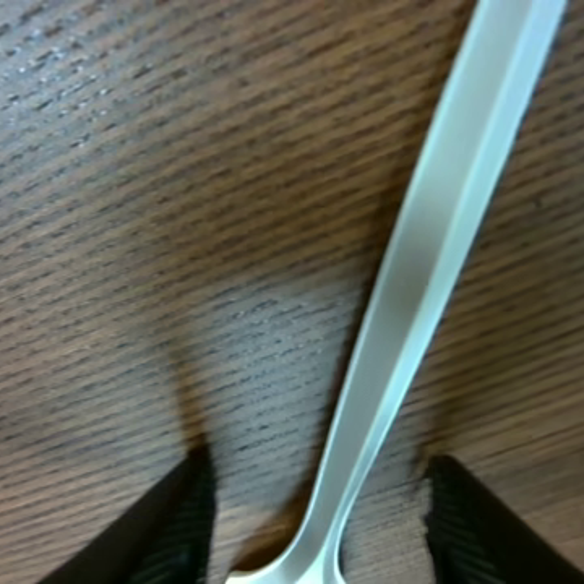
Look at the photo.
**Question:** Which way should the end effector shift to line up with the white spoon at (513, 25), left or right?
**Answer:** right

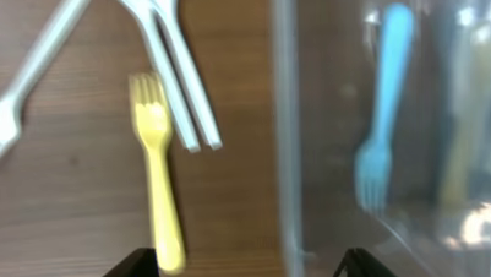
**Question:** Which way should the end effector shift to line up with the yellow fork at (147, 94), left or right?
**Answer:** left

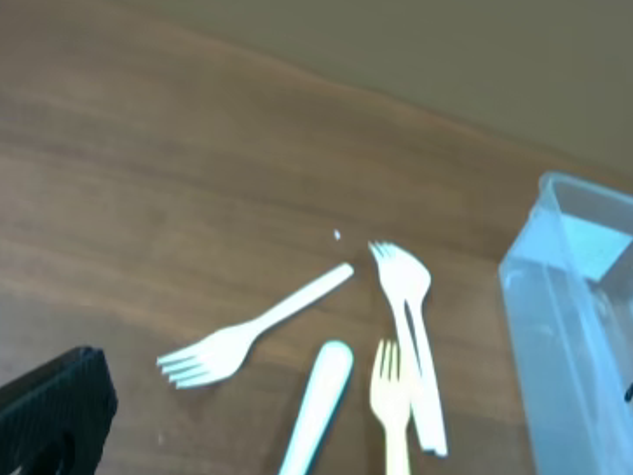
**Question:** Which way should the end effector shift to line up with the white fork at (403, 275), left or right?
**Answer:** right

